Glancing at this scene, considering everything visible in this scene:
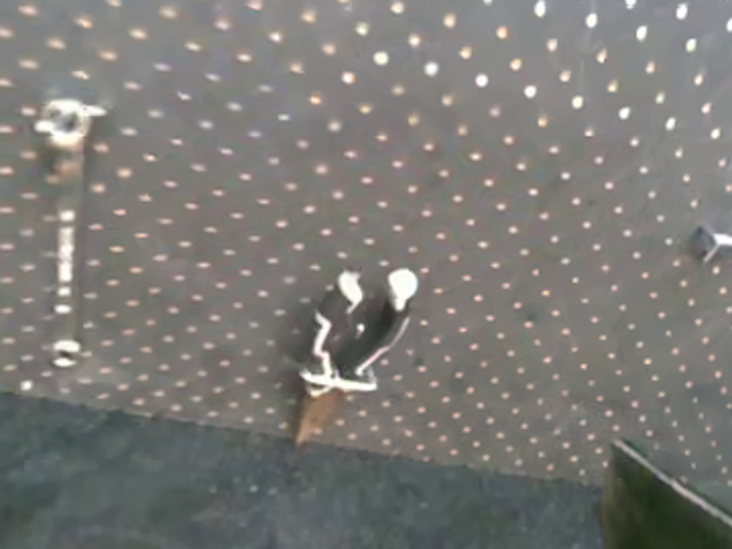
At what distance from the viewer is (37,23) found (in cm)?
28.7

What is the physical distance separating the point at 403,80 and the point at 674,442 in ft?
1.143

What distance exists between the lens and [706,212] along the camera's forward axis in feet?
1.264

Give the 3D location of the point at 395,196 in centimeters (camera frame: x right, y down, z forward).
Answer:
(1.5, -4.3, 36.4)

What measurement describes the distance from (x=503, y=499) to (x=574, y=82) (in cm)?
31.2

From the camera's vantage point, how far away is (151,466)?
432 mm

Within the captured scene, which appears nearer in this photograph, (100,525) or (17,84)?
(17,84)

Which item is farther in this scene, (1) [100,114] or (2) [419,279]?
(2) [419,279]

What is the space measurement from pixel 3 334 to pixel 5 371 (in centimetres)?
3.5

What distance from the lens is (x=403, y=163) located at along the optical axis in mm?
351

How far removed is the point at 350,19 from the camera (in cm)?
30.1

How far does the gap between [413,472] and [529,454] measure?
8.7 cm

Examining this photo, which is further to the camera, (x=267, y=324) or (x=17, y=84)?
(x=267, y=324)

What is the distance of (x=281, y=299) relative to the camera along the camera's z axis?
0.403 m

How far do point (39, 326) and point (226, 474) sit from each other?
16.1 cm

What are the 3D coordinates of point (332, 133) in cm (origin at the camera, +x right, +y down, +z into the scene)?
(-1.8, -7.2, 33.6)

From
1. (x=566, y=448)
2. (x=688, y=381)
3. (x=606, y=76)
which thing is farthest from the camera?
(x=566, y=448)

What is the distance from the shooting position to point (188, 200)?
35.3cm

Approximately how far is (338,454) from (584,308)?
19.8 centimetres

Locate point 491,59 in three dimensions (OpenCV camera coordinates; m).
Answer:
(0.058, -0.102, 0.320)

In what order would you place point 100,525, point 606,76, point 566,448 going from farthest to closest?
point 566,448 > point 100,525 > point 606,76

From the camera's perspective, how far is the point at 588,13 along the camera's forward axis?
31.1 cm

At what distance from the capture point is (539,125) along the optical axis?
344 mm
